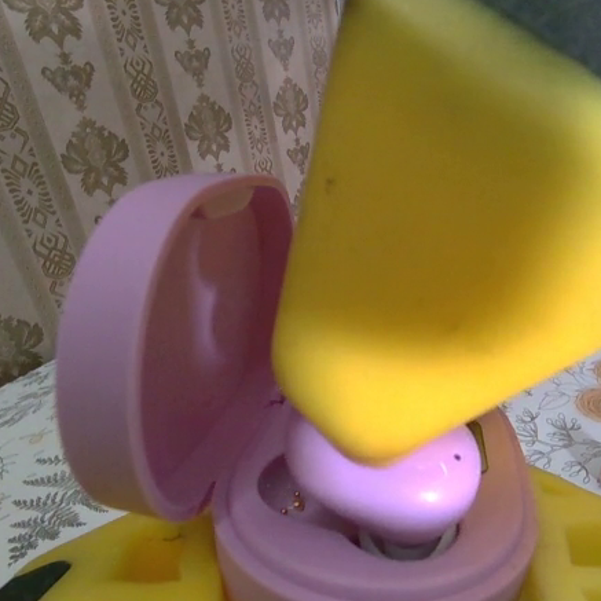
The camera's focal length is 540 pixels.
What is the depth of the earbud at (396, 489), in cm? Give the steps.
Physical size ≈ 1.9 cm
Opposite edges: (296, 482), (475, 496)
Apparent size = sqrt((475 - 296)^2 + (496 - 482)^2) = 180 px
Distance from the camera = focal length * physical size / apparent size = 540 * 1.9 / 180 = 5.7 cm
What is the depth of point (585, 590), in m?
0.055
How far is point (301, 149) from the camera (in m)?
0.745
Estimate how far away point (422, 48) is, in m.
0.033
